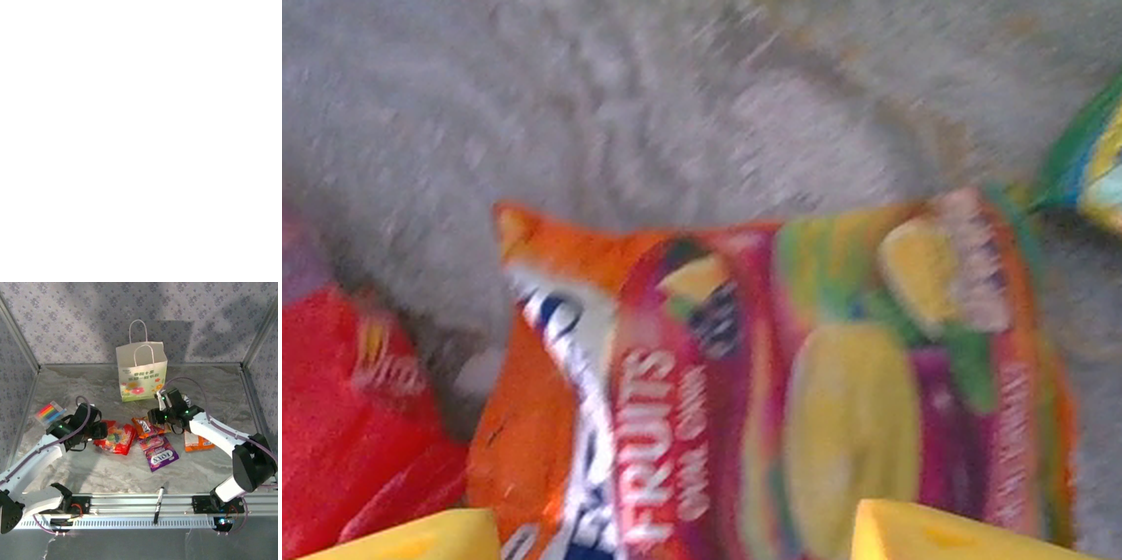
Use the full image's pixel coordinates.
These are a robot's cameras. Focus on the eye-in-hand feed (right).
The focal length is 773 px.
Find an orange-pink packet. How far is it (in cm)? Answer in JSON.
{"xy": [785, 450], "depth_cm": 16.7}
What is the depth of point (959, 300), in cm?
18.2
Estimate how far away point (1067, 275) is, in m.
0.203
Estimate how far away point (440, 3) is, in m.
0.276
